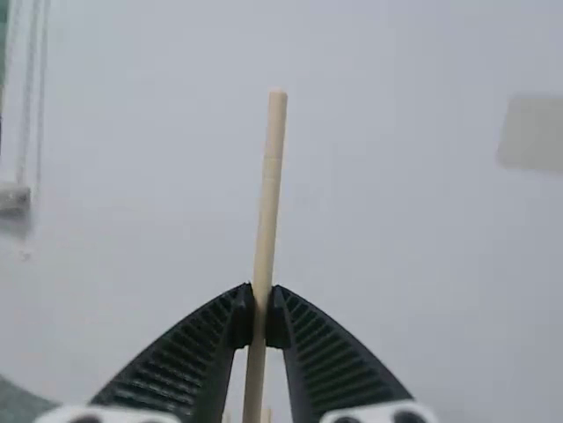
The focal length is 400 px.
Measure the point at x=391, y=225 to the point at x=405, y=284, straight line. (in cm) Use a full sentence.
In the real scene, the point at x=391, y=225 and the point at x=405, y=284 are separated by 4.9 centimeters, point to point.
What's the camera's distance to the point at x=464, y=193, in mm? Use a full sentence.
The estimated depth of the point at x=464, y=193 from the camera is 297 millimeters.
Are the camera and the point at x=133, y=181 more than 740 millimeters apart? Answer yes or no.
No
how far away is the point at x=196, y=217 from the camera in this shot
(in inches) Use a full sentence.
In this image, the depth of the point at x=196, y=217 is roughly 15.2 inches.
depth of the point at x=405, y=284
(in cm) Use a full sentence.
The z-distance from the camera to the point at x=405, y=284 is 32.1 centimeters.
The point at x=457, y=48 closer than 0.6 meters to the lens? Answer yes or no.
Yes
